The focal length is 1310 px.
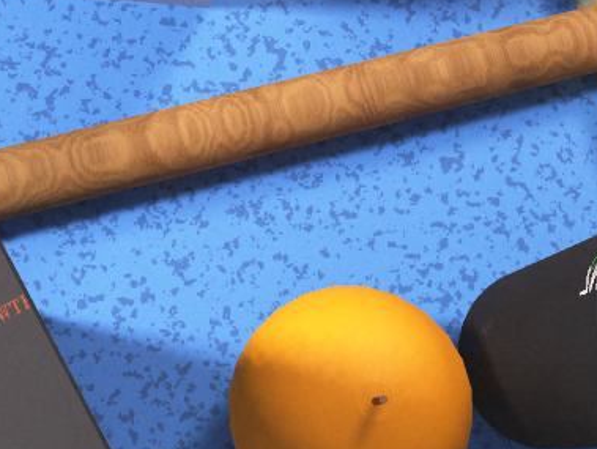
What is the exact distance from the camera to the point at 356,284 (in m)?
0.48

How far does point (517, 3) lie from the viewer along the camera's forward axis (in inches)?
20.11

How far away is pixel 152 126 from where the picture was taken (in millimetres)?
451

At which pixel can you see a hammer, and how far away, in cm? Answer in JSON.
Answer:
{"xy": [366, 93], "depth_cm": 46.6}

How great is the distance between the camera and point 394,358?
0.40 m

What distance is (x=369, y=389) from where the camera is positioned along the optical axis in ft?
1.30
